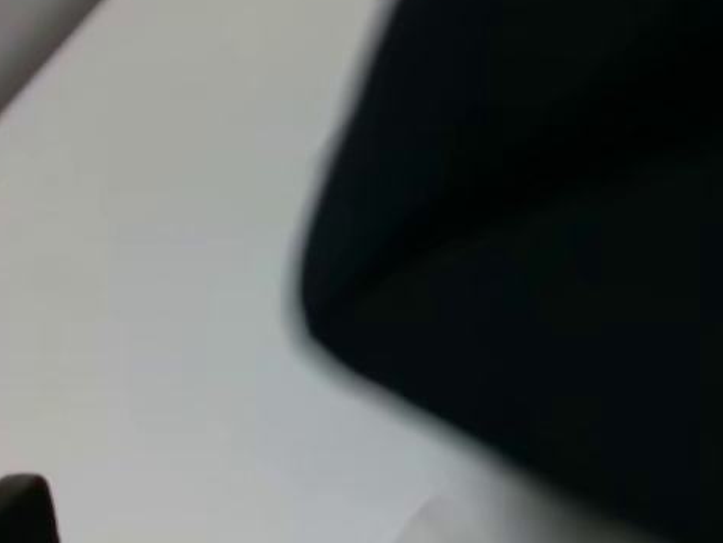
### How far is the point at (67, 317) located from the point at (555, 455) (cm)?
14.5 cm

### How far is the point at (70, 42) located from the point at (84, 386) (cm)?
12.2 cm

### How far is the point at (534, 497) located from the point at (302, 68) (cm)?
14.3 cm

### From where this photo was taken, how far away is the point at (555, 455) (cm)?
21.5 cm

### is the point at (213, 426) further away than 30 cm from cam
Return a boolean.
false

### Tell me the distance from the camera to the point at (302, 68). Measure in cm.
28.1 cm

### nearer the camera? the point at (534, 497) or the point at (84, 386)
the point at (534, 497)

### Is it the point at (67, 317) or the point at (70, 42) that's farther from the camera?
the point at (70, 42)

